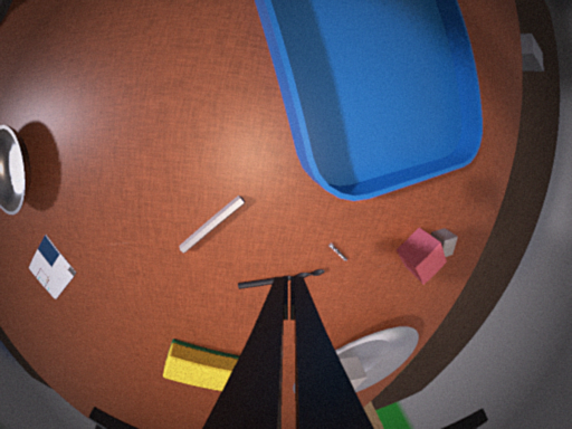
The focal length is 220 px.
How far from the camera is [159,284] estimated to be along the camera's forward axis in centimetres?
17.7

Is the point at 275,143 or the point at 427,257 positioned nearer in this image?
the point at 275,143

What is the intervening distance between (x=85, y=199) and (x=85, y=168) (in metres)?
0.027

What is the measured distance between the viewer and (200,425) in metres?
0.343

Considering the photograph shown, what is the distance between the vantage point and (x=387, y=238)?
0.204 metres

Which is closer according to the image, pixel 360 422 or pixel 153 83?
pixel 360 422

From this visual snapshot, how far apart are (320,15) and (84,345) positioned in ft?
1.565

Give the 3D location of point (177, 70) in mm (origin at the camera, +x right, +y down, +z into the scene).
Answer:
(-75, -98, 119)

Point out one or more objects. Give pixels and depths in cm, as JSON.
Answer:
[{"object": "block", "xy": [422, 255], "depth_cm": 18.4}, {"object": "bolt", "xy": [336, 250], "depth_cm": 19.3}, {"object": "sponge", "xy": [198, 365], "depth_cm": 19.2}, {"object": "tray", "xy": [375, 89], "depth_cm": 14.6}]

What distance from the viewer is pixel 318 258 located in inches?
7.75

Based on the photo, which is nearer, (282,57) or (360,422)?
(360,422)

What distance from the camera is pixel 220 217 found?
0.519 ft

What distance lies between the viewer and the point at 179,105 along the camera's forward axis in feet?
0.423

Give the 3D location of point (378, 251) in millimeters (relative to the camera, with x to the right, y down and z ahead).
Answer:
(92, 37, 208)

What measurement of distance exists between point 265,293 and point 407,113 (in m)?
0.205

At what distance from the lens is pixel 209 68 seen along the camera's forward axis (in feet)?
0.405

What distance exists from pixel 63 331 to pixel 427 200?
20.09 inches

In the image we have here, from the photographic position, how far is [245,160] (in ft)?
0.502
